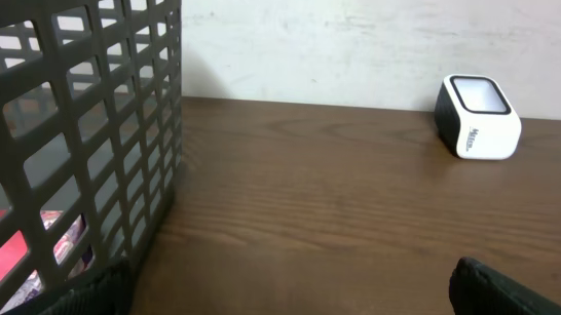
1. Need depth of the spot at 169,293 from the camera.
Approximately 10.9 in.
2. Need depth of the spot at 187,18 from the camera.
Approximately 22.1 in.
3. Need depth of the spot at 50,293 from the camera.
Approximately 2.9 in.
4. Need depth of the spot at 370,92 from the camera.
Approximately 23.8 in.
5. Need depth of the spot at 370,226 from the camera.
Approximately 13.8 in.
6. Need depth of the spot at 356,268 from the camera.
Approximately 11.9 in.
